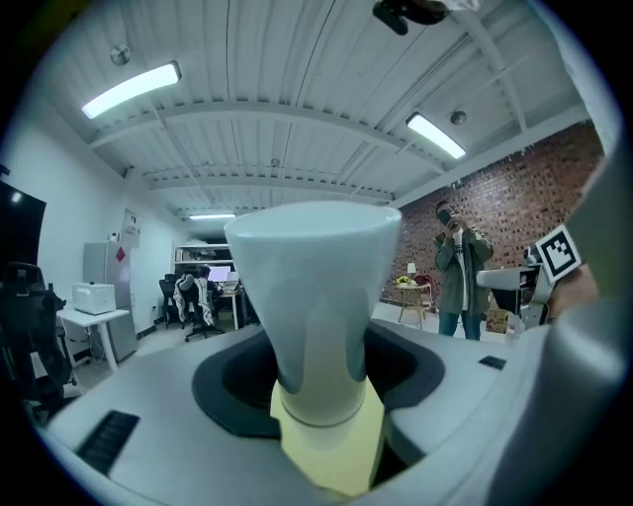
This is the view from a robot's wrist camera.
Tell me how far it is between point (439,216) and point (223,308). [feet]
About 12.7ft apart.
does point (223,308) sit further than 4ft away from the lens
Yes.
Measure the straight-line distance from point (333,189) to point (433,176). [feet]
Around 6.7ft.
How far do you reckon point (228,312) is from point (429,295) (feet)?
It's about 13.4ft.
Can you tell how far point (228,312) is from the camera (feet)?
I'd estimate 9.2ft.
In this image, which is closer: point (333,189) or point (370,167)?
Pretty sure it's point (370,167).
